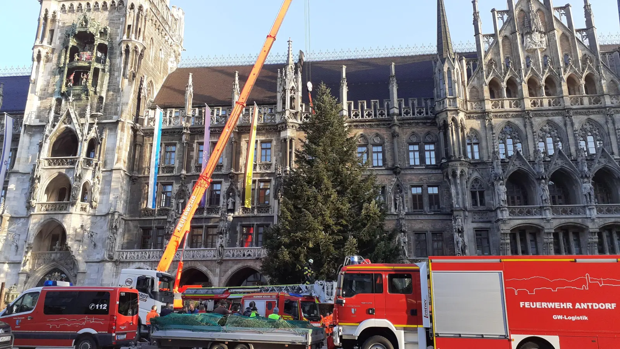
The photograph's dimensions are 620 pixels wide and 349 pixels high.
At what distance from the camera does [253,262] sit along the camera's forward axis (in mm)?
28172

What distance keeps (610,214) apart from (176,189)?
94.1 feet

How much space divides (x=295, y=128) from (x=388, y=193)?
8.19 m

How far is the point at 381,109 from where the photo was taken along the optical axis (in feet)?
104

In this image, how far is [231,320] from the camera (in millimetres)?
12461

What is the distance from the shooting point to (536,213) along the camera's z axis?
26781 millimetres

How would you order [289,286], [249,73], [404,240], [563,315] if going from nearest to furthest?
[563,315]
[289,286]
[404,240]
[249,73]

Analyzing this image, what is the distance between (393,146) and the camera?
30734 mm

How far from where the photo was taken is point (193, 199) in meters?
24.2

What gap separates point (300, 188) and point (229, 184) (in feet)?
33.8

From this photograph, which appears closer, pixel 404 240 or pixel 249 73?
pixel 404 240

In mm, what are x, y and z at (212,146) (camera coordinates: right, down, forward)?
(-7420, -2139, 32562)

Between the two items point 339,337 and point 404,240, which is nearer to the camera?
point 339,337

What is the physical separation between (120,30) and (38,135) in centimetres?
1042

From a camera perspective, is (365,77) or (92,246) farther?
(365,77)

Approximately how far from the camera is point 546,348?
1090 cm

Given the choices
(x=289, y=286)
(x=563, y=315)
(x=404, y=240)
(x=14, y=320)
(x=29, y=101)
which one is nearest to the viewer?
(x=563, y=315)

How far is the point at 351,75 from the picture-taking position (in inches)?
1458

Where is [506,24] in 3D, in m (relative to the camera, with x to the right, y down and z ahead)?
(14.67, -11.20, 31.91)

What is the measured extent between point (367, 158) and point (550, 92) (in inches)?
547

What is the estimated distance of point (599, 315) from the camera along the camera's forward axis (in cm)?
1067

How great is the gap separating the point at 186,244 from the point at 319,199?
13518mm

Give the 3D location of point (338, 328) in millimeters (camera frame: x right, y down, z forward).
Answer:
(797, 4300, 11969)
